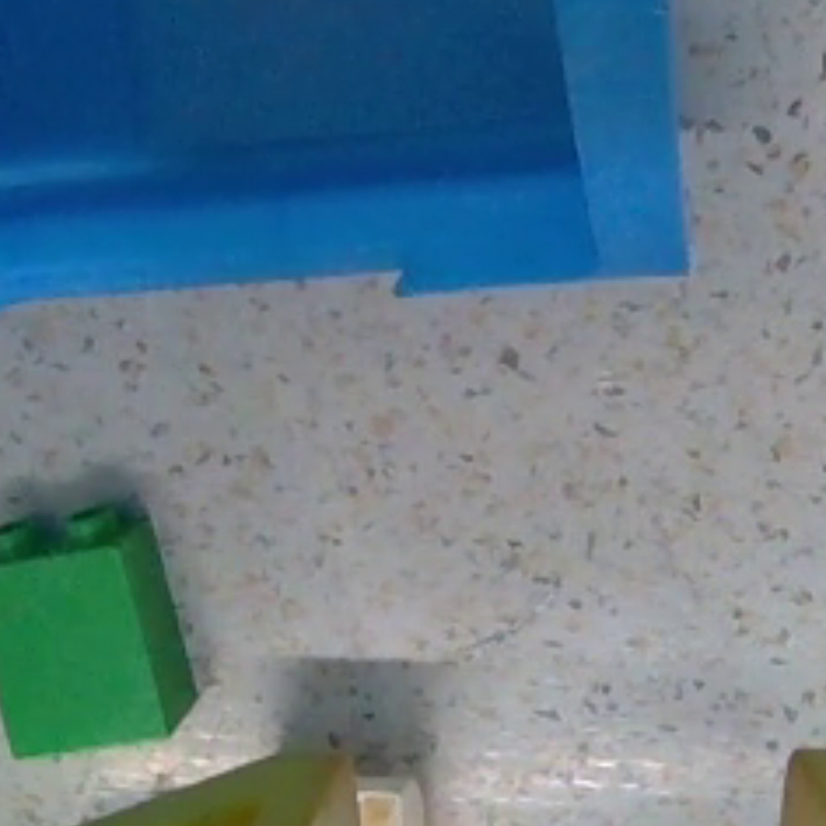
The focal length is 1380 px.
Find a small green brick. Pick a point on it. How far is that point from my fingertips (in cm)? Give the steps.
Where the fingertips would meet: at (568, 820), depth ≈ 9.3 cm
Small green brick: at (71, 603), depth ≈ 24.6 cm
Ahead = object depth − fingertip depth = 24.6 − 9.3 = 15.3 cm
Right of the fingertips ≈ -8.7 cm
Down from the fingertips ≈ 1.8 cm
Straight-line distance = √(ahead² + right² + down²) = √(15.3² + (-8.7)² + 1.8²) = 17.7 cm
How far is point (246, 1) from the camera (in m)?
0.23
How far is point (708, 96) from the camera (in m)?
0.23
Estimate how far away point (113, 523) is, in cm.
24.9
